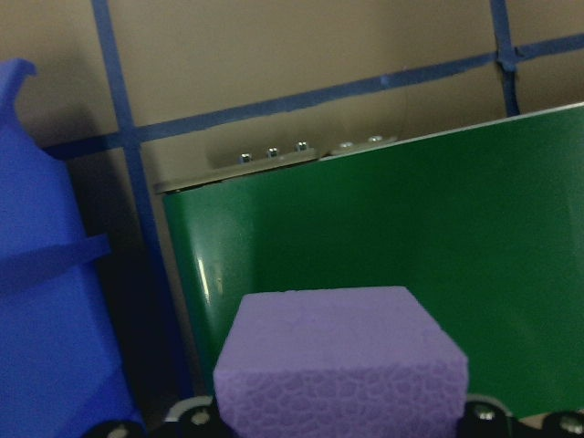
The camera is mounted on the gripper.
How much is the distance from point (93, 267) to point (123, 68) (m)? No need to be exact. Return JSON. Answer: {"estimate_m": 0.13}
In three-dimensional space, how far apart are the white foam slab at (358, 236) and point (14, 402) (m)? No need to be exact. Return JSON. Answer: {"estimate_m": null}
